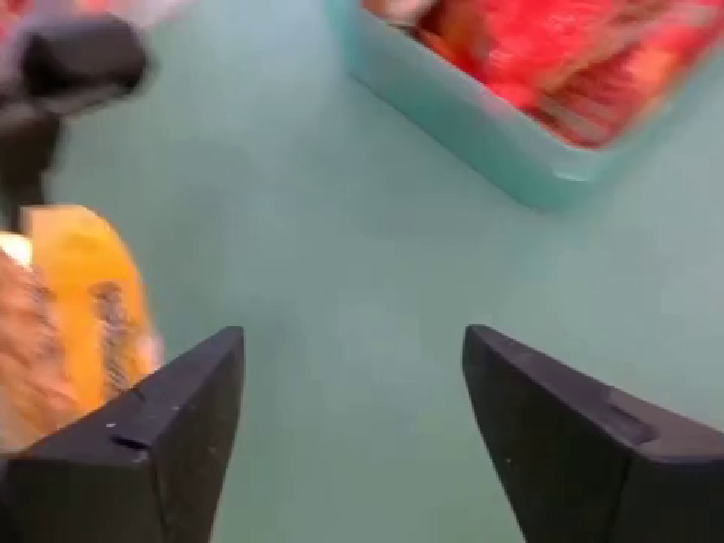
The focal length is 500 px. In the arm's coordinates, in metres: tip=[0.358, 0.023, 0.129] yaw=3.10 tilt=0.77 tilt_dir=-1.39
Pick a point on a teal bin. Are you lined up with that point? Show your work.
Teal bin: at (503, 136)
Going straight down, the gripper lands at: (403, 420)
Error right in the image: about 0.056 m
Error up in the image: about 0.122 m
Image right, in the arm's axes = (cos(yaw), sin(yaw)) = (cos(3.10), sin(3.10)) = (-0.999, 0.042)
Image up, in the arm's axes = (-sin(yaw), cos(yaw)) = (-0.042, -0.999)
Move = error right * image right + error up * image up = 0.056 * (-0.999, 0.042) + 0.122 * (-0.042, -0.999) = (-0.061, -0.120) m
Goal = tip + move = (0.358, 0.023) + (-0.061, -0.120) = (0.297, -0.097) m
Distance to move = sqrt((-0.061)^2 + (-0.120)^2) = 0.135 m
Lined up (within 0.02 m)? 0.135 >= 0.02, so no
